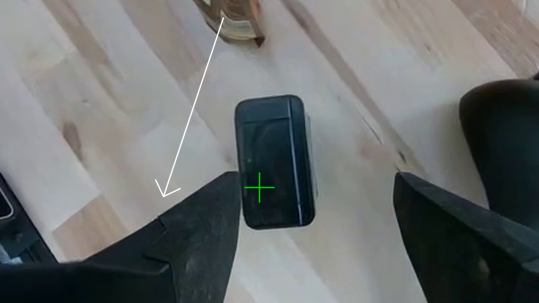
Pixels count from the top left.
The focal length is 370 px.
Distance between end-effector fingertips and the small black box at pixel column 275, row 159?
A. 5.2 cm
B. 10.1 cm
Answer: A
